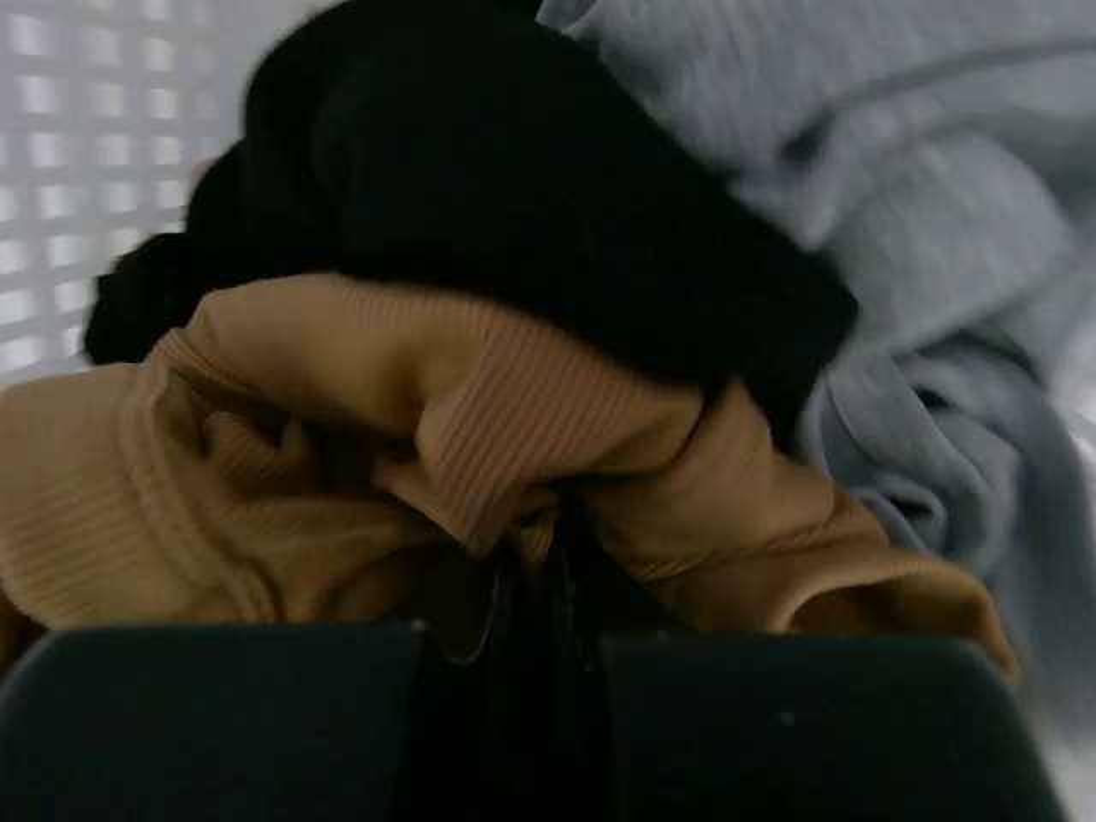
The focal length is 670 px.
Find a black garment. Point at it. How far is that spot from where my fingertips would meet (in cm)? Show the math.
Where the fingertips would meet: pixel (541, 504), depth ≈ 14.9 cm
Black garment: pixel (439, 144), depth ≈ 10.1 cm
Forward = object depth − fingertip depth = 10.1 − 14.9 = -4.8 cm
Right of the fingertips ≈ -1.5 cm
Down from the fingertips ≈ -6.1 cm
Total distance = √(forward² + right² + down²) = √((-4.8)² + (-1.5)² + (-6.1)²) = 7.9 cm
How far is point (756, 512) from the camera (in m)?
0.103
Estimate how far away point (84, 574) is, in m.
0.107
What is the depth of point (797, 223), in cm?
10.9
